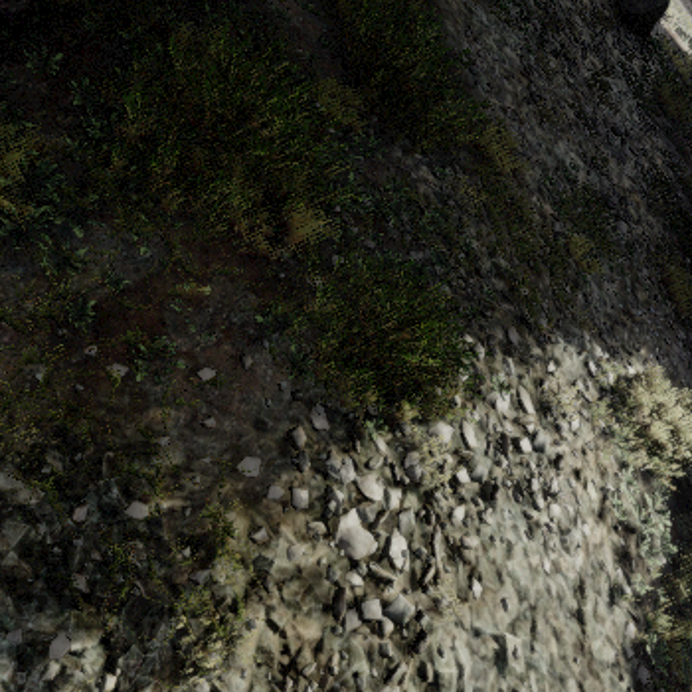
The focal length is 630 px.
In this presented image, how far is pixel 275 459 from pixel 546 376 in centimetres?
341

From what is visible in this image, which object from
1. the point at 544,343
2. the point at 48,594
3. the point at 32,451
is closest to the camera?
the point at 48,594

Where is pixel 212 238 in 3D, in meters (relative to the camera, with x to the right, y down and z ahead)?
(-0.99, -0.80, 4.57)

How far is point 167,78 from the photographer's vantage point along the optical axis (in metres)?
4.83

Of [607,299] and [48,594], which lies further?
[607,299]

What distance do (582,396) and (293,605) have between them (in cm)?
410

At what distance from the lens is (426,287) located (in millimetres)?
5872

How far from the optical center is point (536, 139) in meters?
8.89

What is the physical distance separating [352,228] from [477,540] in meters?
2.76

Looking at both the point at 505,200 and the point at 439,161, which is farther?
the point at 505,200

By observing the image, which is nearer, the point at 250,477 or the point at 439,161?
the point at 250,477

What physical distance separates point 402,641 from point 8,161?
4.12 m

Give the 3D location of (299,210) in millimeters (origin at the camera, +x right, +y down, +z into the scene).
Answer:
(-368, -1042, 4795)

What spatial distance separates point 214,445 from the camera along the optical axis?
405 cm

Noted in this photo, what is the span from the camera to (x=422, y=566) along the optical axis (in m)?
4.62

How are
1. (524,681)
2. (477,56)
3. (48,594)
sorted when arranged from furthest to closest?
(477,56)
(524,681)
(48,594)

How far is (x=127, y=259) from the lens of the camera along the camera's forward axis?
4.23 metres

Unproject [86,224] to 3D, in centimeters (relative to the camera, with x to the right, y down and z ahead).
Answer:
(-179, -84, 421)

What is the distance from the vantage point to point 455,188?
7020mm

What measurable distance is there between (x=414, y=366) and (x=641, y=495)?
11.6 feet

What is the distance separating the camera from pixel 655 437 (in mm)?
7040

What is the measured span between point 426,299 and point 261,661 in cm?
302

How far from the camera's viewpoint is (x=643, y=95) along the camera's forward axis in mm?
13049
